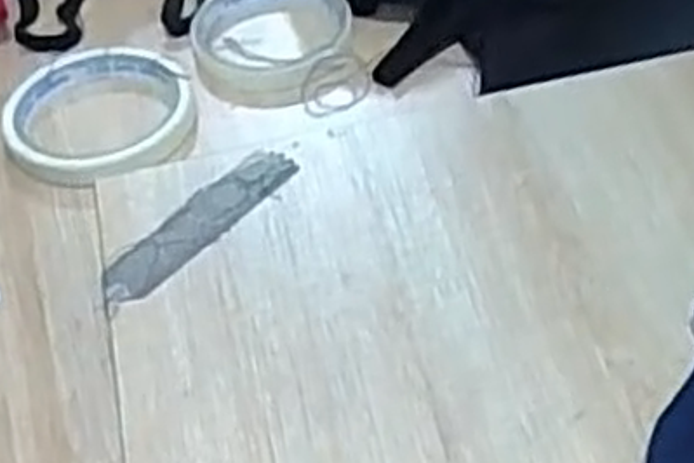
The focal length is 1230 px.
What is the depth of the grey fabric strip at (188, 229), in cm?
51.8
